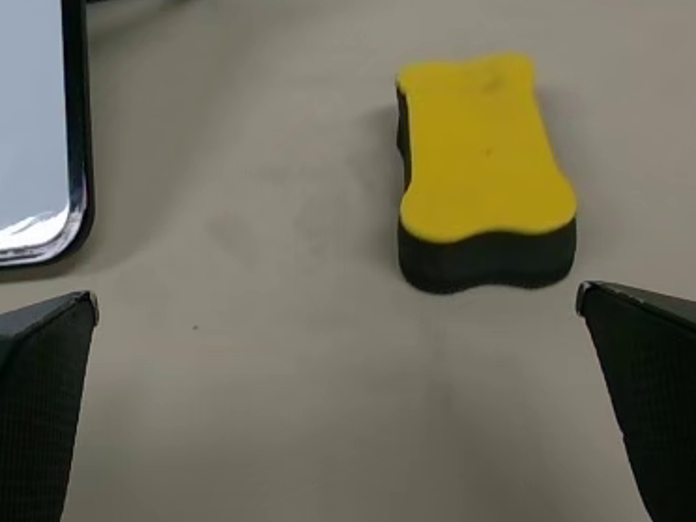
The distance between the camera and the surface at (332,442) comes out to 14.7 cm.
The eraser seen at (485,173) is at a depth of 16.2 cm.
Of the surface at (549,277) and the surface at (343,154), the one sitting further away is the surface at (343,154).
